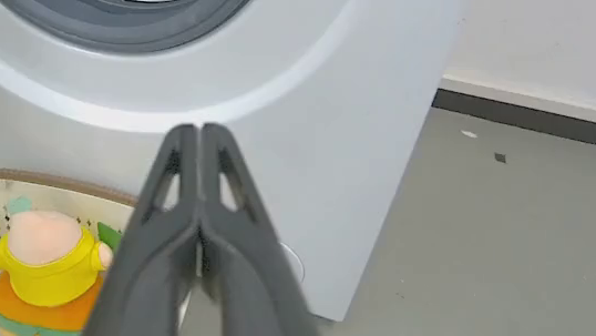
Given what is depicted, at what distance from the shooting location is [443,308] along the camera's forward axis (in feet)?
2.436

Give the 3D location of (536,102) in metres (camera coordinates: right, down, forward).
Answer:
(0.397, -0.114, 1.000)

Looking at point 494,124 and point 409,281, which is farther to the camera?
point 494,124

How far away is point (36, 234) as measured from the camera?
0.519 meters

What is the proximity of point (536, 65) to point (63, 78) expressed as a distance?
0.770 meters

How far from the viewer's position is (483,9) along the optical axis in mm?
914

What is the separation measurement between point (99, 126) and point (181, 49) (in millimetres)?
129

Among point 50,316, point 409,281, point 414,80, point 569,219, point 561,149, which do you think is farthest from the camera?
point 561,149

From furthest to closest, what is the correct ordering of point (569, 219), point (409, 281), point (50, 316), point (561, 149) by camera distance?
point (561, 149)
point (569, 219)
point (409, 281)
point (50, 316)

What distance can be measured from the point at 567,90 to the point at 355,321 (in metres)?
0.565

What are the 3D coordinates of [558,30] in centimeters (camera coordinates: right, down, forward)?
(40.4, -21.8, 92.0)

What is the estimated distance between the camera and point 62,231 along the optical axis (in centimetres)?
53.0

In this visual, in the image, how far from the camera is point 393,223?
82.9cm

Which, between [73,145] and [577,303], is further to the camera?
[577,303]

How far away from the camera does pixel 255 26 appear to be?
44.5 cm

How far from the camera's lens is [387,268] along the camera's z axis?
2.521ft

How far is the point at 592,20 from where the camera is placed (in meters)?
0.901

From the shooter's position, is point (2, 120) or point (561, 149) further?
point (561, 149)

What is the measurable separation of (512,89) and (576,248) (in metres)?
0.286

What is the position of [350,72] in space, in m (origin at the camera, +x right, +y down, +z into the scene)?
(0.041, -0.075, 0.437)

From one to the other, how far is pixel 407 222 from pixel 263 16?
484 millimetres

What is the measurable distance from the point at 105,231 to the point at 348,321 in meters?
0.314

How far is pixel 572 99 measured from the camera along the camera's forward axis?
0.994 metres
